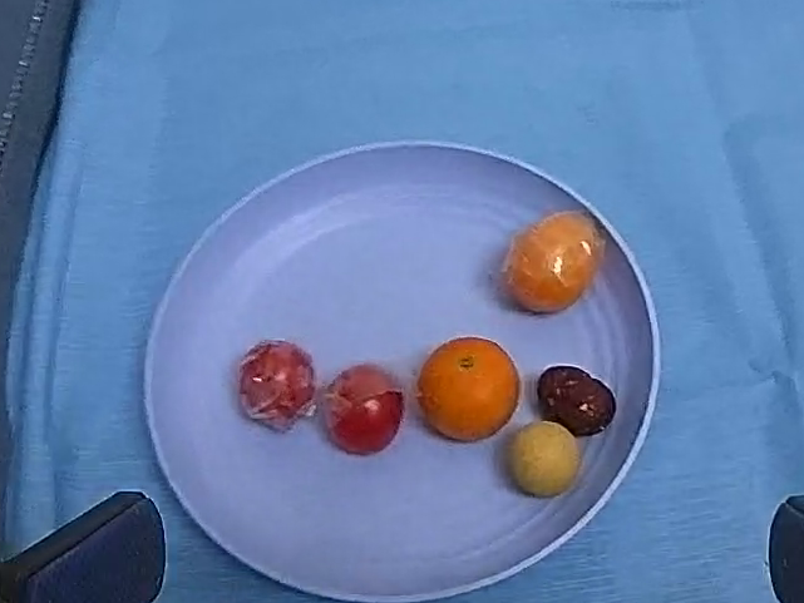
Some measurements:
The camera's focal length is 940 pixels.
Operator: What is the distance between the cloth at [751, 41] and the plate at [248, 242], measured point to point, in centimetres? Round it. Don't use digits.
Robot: twenty-seven centimetres
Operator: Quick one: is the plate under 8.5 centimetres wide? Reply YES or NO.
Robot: NO
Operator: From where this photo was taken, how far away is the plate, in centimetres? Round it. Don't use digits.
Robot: forty centimetres
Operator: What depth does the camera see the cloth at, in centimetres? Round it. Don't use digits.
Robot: forty-six centimetres
